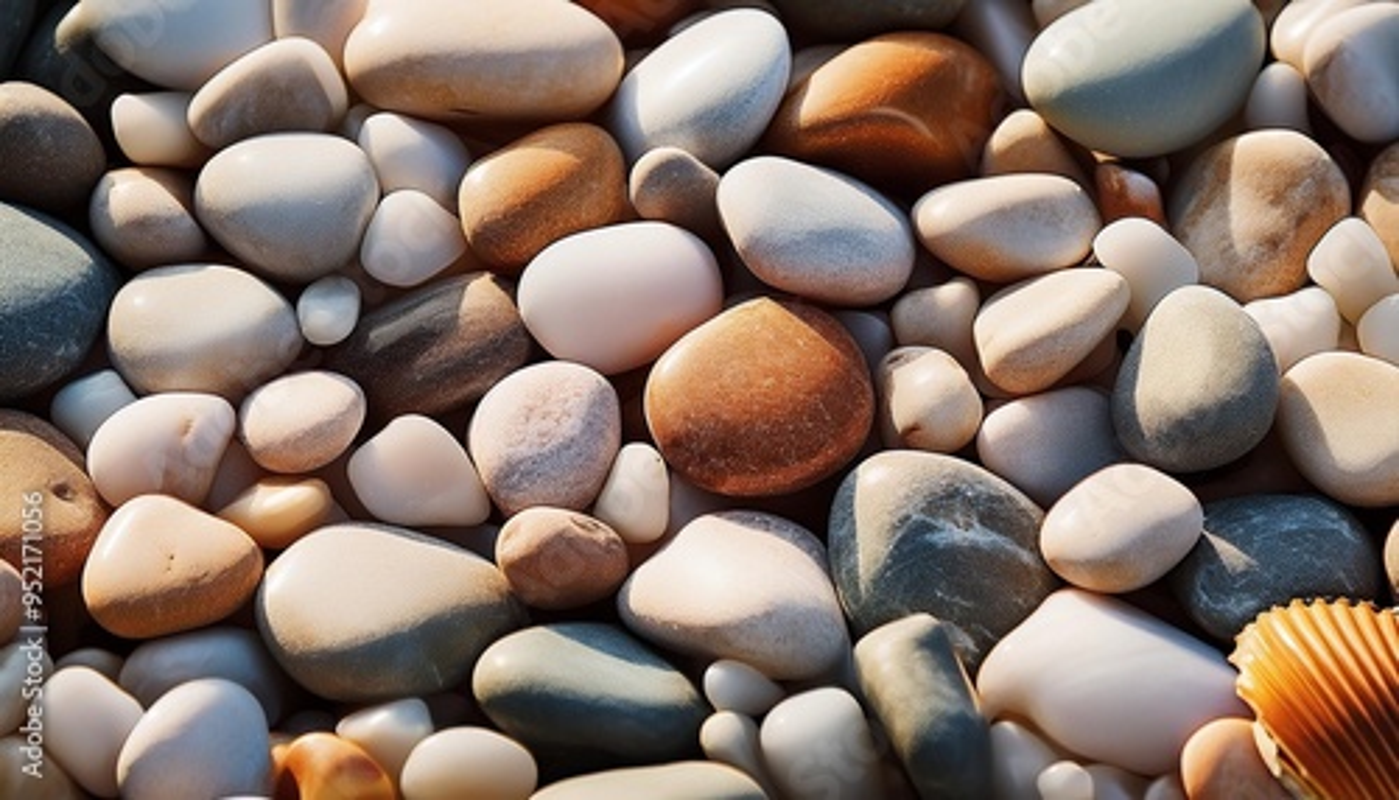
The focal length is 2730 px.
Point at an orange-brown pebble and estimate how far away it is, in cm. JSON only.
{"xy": [893, 113], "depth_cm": 49.3}
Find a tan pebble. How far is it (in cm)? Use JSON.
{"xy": [169, 569], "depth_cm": 44.8}
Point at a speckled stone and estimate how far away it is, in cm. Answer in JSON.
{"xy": [935, 546], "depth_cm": 45.2}
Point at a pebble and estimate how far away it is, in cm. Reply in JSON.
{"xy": [1115, 686], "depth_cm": 43.6}
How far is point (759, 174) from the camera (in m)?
0.479
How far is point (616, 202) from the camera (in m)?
0.493
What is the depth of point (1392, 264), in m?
0.483
